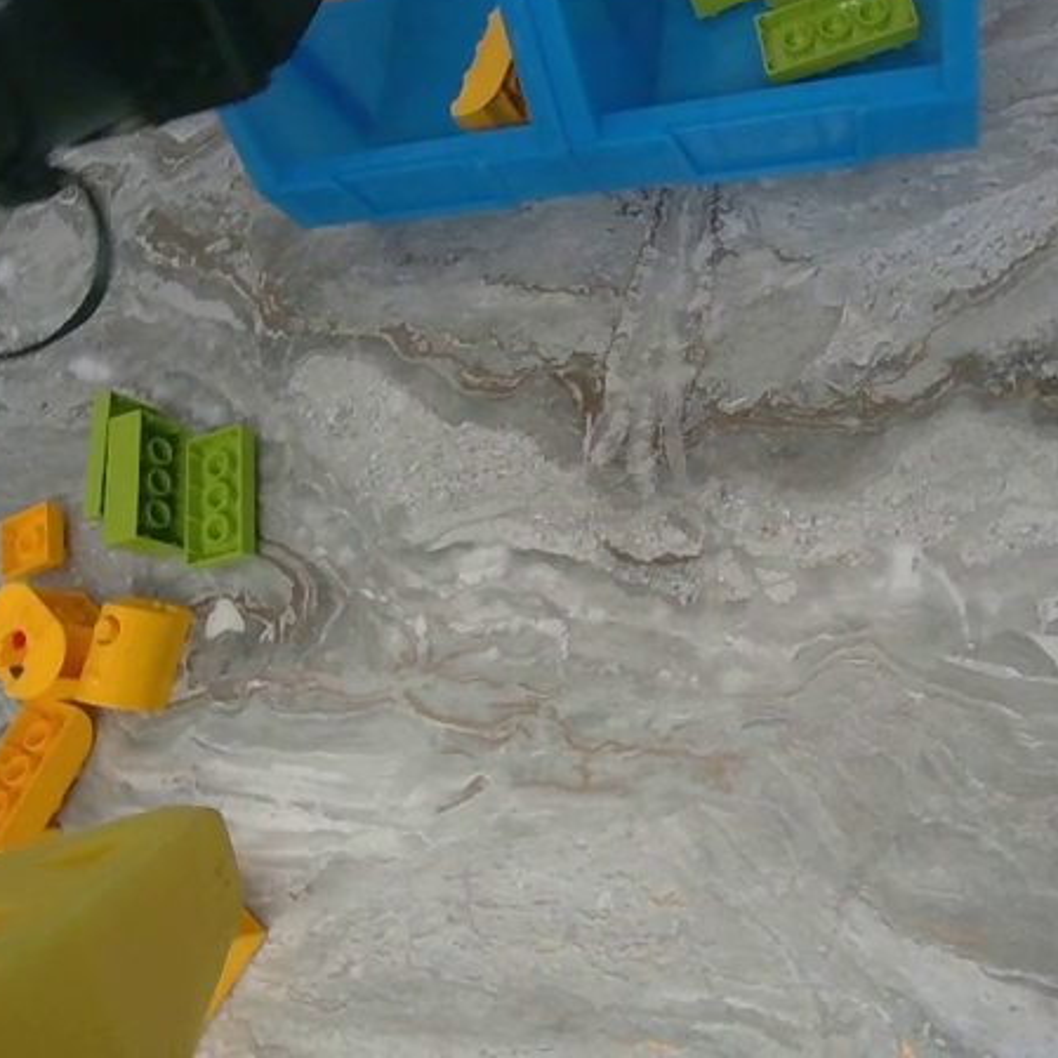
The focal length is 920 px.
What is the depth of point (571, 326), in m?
0.404
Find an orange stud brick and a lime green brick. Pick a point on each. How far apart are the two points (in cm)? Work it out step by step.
Orange stud brick: pixel (31, 538), depth ~ 46.2 cm
Lime green brick: pixel (865, 20), depth ~ 37.9 cm
Gap across the image ~ 45.9 cm
Depth gap = 46.2 - 37.9 = 8.3 cm
Total distance = sqrt(gap across the image**2 + depth gap**2) = sqrt(45.9**2 + 8.3**2) = 46.6 cm
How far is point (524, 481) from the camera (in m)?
0.391
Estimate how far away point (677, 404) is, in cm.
37.8
